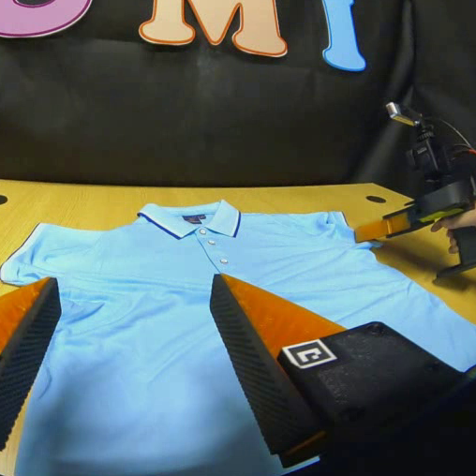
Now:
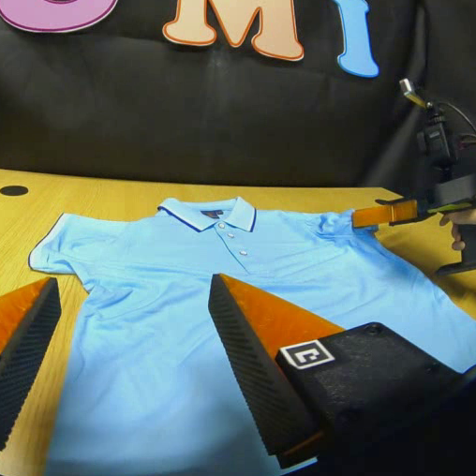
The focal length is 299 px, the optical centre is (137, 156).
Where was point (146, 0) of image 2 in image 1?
[122, 0]
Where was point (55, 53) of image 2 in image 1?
[30, 58]
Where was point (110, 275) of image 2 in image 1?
[81, 288]
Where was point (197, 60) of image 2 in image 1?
[176, 60]
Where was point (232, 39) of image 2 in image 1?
[212, 37]
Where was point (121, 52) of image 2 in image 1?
[97, 55]
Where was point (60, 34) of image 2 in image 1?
[34, 38]
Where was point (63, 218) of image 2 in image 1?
[39, 228]
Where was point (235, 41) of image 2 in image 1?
[215, 39]
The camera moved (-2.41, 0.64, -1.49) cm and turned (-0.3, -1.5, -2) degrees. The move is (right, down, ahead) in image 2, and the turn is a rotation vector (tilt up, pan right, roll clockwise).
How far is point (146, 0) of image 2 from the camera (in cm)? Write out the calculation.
In image 1: (122, 0)
Lens distortion: too large to triangulate
Depth ≈ 53.5 cm
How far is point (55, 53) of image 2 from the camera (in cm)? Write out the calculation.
In image 1: (30, 58)
Lens distortion: too large to triangulate
Depth ≈ 55.4 cm
